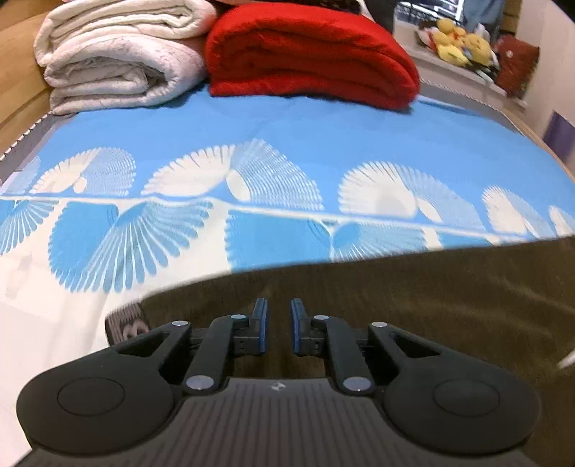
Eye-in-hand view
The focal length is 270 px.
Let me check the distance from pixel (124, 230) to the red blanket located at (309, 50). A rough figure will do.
0.54 m
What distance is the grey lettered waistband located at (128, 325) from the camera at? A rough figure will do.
0.20 m
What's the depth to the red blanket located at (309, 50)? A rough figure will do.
0.51 m
